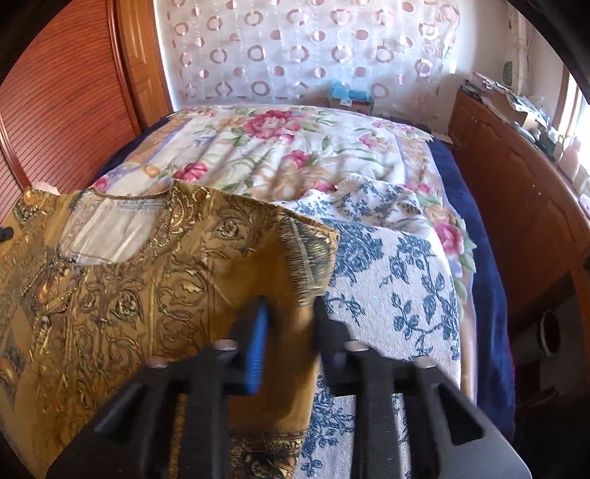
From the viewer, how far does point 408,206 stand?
1.408 feet

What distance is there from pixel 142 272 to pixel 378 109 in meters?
1.85

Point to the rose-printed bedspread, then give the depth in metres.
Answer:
[295, 147], 0.747 metres

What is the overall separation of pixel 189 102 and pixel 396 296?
7.485ft

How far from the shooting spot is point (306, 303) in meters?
0.10

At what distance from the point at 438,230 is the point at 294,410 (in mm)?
600

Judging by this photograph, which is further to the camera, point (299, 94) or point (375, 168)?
point (299, 94)

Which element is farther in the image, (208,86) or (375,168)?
(208,86)

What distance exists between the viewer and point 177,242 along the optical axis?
15.1cm

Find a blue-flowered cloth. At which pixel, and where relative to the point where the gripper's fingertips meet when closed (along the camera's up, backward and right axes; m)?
[387,295], offset (0.005, 0.000, 0.060)

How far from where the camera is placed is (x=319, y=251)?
12.0 centimetres

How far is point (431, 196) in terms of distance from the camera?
0.60m

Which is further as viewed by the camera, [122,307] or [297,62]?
[297,62]

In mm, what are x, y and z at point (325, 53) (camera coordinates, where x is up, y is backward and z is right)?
(1394, -1197, 257)

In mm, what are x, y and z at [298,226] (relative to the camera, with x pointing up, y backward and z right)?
(10, -129, 5)

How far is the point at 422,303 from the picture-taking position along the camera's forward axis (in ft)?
0.41

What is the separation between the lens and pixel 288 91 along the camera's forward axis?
59.22 inches

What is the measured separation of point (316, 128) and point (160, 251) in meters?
0.88

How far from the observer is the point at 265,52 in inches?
49.29
